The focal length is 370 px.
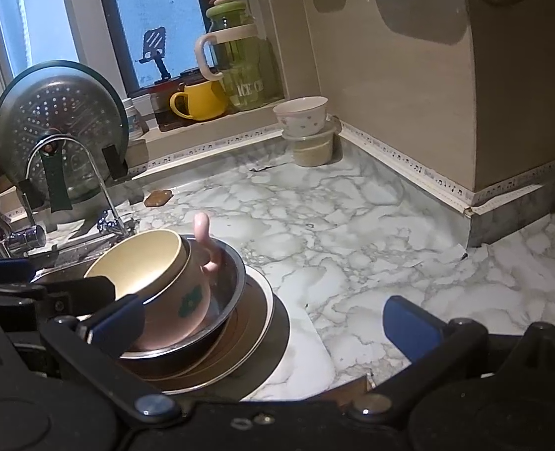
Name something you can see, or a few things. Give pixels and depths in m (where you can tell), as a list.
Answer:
- cream bowl [139,265]
- plate [259,321]: 0.371 m
- steel bowl [224,295]: 0.346 m
- pink handled bowl [179,301]: 0.303 m

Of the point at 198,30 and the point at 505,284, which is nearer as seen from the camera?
the point at 505,284

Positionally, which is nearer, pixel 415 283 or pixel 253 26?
pixel 415 283

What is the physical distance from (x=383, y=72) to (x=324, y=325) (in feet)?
1.232

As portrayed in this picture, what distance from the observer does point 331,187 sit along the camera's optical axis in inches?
25.73

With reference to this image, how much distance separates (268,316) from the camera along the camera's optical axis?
14.59 inches

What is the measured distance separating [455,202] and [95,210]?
2.326ft

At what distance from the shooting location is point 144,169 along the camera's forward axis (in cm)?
75.8

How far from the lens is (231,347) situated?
0.342 m

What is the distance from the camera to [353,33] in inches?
21.44

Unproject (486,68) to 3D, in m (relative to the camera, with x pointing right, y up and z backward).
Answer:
(0.230, 0.168, -0.332)

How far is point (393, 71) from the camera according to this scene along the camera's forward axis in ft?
1.580

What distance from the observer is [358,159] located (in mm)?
682

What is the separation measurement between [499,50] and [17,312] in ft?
1.525

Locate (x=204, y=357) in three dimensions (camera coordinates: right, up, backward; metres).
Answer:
(-0.066, -0.122, -0.321)

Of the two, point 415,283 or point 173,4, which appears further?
point 173,4

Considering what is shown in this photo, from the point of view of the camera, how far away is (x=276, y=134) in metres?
0.791

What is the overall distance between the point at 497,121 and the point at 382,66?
0.206 metres
